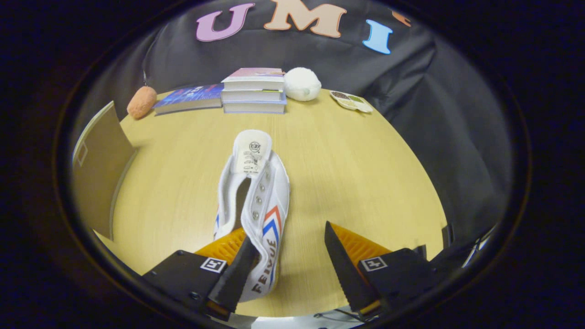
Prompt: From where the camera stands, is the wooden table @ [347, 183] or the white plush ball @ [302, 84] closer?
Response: The wooden table

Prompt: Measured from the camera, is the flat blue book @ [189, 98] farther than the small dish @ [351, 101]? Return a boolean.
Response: False

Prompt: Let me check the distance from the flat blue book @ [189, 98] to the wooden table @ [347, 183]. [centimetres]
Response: ~50.9 cm

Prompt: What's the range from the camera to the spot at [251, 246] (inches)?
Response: ~4.4 in

